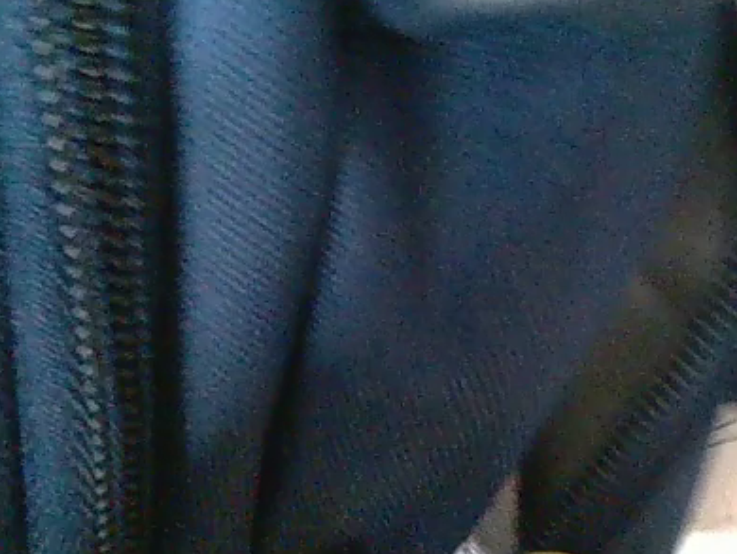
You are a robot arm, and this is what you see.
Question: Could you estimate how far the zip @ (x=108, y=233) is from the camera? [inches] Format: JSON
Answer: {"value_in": 3.0}

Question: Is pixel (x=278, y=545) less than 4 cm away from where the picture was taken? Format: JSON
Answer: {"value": false}

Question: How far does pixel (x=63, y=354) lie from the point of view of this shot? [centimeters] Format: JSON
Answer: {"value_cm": 7.8}

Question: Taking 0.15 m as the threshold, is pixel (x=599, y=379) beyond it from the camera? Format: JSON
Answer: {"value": false}

